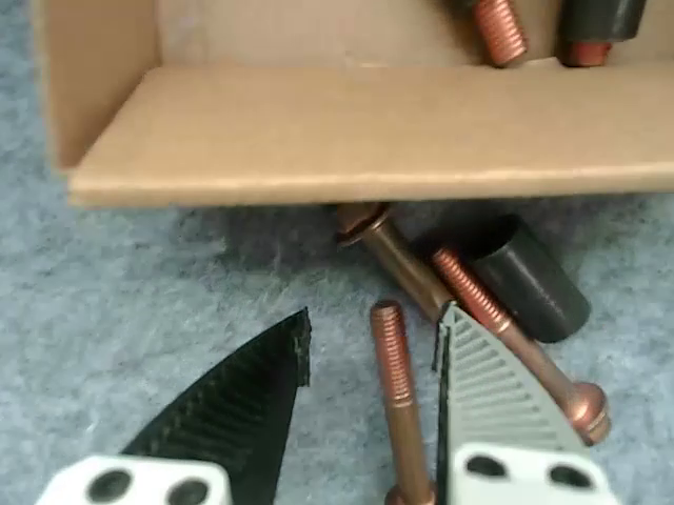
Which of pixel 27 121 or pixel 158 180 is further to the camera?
pixel 27 121

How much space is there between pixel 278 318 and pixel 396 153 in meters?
0.07

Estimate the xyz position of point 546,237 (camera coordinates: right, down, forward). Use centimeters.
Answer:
(6.0, -0.4, 13.6)

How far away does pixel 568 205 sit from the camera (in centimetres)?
13.4

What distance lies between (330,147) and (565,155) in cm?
3.9

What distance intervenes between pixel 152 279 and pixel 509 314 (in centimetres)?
10.2

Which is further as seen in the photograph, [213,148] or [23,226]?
[23,226]

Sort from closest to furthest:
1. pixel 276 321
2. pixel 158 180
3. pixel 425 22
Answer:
pixel 158 180, pixel 425 22, pixel 276 321

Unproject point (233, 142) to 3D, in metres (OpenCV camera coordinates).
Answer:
(-0.019, -0.020, 0.086)

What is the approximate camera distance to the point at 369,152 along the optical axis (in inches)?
3.21

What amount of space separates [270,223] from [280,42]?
0.05 meters

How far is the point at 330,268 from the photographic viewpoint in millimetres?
137

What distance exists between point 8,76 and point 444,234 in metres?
0.12

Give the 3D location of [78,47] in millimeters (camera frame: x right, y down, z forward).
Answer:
(-46, -36, 84)

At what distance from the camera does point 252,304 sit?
0.458 ft

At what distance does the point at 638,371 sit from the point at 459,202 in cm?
7.9

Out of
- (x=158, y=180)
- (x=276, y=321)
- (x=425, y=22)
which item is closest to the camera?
(x=158, y=180)

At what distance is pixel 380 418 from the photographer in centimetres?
15.0

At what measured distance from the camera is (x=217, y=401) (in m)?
0.10

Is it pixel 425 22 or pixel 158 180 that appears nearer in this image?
pixel 158 180

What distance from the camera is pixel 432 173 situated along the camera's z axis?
0.08 metres

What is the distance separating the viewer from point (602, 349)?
14.5cm

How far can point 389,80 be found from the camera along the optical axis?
11.3 cm
